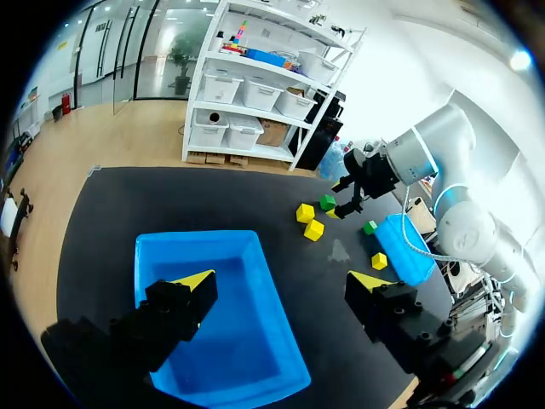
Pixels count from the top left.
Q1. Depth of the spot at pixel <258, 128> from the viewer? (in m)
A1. Depth: 1.466 m.

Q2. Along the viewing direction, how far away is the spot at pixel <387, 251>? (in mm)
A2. Its depth is about 448 mm.

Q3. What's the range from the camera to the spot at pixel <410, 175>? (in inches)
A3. Somewhere near 10.5 in.

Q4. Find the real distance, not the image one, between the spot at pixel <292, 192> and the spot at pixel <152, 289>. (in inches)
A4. Around 16.7 in, point to point.

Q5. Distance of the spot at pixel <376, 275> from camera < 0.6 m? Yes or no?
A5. yes

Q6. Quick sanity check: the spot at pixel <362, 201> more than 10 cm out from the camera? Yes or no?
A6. yes

